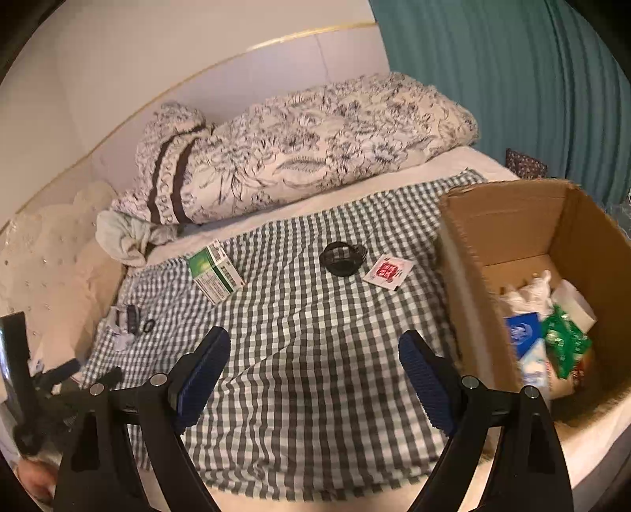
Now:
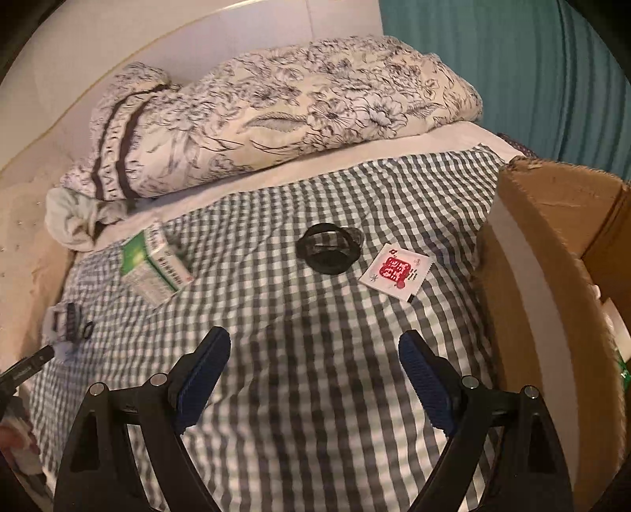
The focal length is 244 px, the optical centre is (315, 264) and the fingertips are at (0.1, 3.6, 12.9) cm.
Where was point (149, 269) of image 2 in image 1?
[213, 275]
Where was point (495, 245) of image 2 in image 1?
[444, 251]
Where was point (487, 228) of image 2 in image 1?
[439, 239]
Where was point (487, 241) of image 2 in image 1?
[440, 246]
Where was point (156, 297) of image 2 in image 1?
[216, 297]
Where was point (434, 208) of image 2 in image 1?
[421, 227]
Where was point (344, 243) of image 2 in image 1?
[354, 255]
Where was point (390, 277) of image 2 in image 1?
[383, 276]
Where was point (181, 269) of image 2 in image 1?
[236, 275]
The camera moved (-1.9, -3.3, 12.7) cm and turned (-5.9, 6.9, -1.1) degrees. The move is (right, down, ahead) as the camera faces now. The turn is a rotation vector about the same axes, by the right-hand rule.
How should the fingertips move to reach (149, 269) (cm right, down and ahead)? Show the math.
Match in image 1: (213, 275)
Lens distortion: too large to triangulate
Depth ≈ 25.6 cm
Right of the camera ≈ -20.9 cm
Down from the camera ≈ 0.7 cm
Offset = (right, down, depth) - fingertips = (-20.9, 0.7, 25.6) - (0.1, 3.6, 12.9) = (-21.0, -2.9, 12.7) cm
Between the fingers? no
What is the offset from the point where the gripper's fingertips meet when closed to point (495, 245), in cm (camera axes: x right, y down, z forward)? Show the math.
Match in image 1: (444, 251)
Lens distortion: too large to triangulate
Depth ≈ 15.3 cm
Right of the camera ≈ 14.1 cm
Down from the camera ≈ -1.5 cm
Offset = (right, down, depth) - fingertips = (14.1, -1.5, 15.3) - (0.1, 3.6, 12.9) = (14.0, -5.1, 2.4) cm
Between the fingers? no
